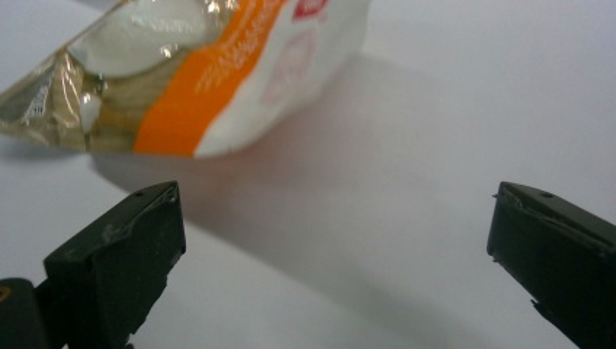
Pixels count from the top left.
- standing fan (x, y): Not in the image
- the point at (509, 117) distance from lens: 7.6 in
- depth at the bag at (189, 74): 5.9 in
